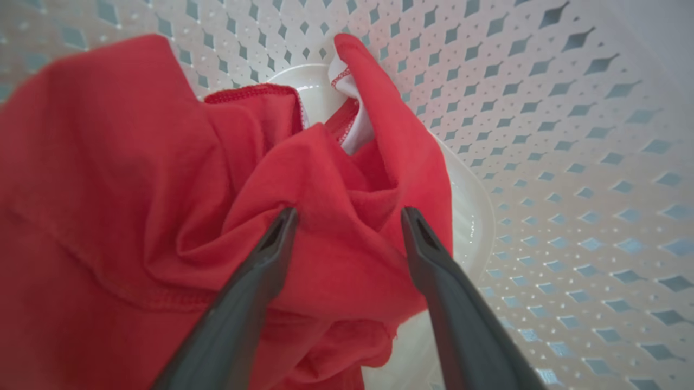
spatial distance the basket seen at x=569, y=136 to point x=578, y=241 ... 4.9 cm
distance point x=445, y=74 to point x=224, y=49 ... 10.9 cm
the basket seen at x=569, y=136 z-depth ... 11.5 cm
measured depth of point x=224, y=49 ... 11.7 cm
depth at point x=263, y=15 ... 12.0 cm
